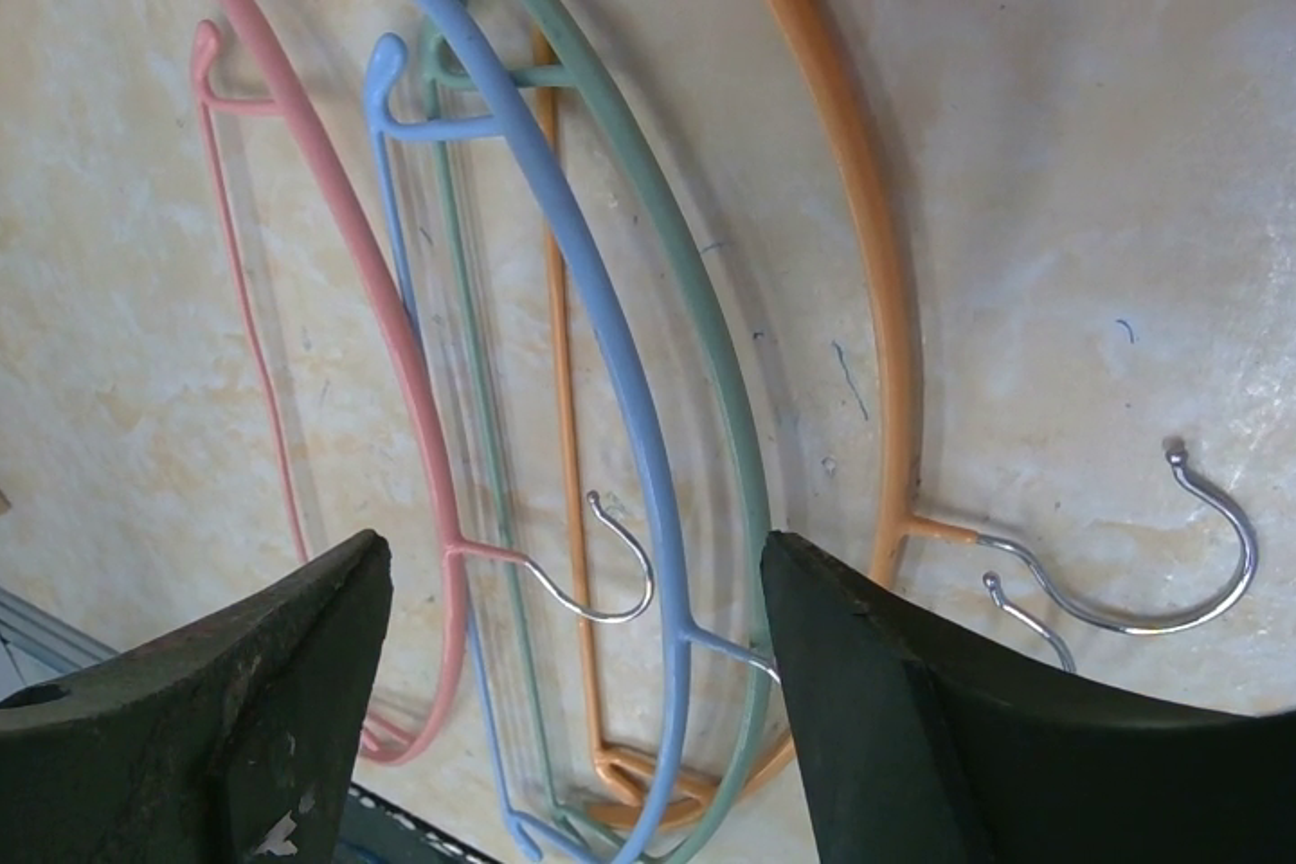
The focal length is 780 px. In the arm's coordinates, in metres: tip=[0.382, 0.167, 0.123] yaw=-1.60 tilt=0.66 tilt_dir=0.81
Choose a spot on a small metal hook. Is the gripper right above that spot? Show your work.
Small metal hook: at (1028, 620)
Going straight down, the gripper lands at: (742, 396)
Offset right in the picture ≈ 0.082 m
Offset up in the picture ≈ -0.043 m
Picture right, in the arm's axes = (cos(yaw), sin(yaw)) = (cos(-1.60), sin(-1.60)) = (-0.029, -1.000)
Picture up, in the arm's axes = (-sin(yaw), cos(yaw)) = (1.000, -0.029)
Move = offset right × picture right + offset up × picture up = 0.082 × (-0.029, -1.000) + (-0.043) × (1.000, -0.029) = (-0.045, -0.081) m
Goal = tip + move = (0.382, 0.167) + (-0.045, -0.081) = (0.337, 0.086) m
Distance to move = √((-0.045)² + (-0.081)²) = 0.093 m
Lined up (within 0.02 m)? 0.093 ≥ 0.02, so no
